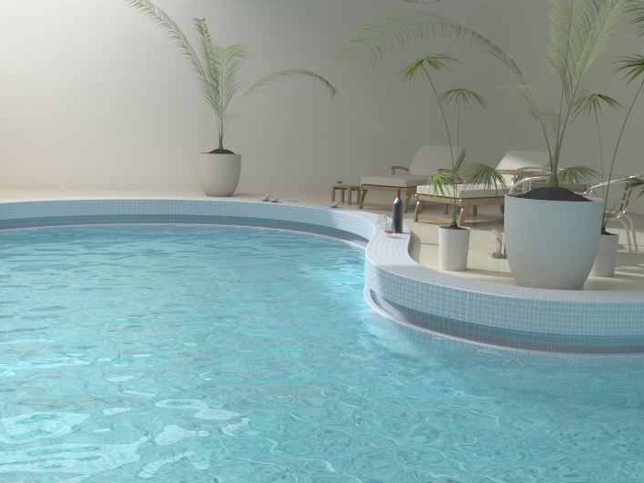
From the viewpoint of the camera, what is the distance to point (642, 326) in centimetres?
495

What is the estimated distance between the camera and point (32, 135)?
12.3m

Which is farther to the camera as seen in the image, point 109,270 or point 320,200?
point 320,200

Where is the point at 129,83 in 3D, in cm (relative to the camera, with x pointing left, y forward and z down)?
(303, 1258, -250)

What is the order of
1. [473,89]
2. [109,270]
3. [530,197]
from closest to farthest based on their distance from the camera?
[530,197] → [109,270] → [473,89]

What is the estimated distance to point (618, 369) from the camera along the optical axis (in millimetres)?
4670

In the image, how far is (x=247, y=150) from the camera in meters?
13.3

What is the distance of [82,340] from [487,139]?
10870mm

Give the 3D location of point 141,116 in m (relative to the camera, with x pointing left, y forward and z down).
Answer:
(2.87, 12.71, -1.99)

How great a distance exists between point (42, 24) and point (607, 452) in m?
11.0

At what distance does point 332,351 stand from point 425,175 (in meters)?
6.98

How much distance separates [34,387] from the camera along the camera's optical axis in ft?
13.3

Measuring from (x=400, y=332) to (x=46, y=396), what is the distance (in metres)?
2.35

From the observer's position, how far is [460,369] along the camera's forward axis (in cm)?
457

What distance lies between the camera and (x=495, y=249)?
752 centimetres

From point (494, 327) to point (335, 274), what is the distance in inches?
96.8

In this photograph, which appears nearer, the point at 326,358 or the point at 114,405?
the point at 114,405

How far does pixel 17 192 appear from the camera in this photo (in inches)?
462

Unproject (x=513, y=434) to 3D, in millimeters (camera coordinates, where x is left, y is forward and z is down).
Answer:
(-852, 3626, 857)

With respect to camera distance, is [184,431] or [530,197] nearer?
[184,431]

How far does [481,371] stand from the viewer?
4.55 metres

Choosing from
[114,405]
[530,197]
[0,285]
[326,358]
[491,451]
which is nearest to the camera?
[491,451]

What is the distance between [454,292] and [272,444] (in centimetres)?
213
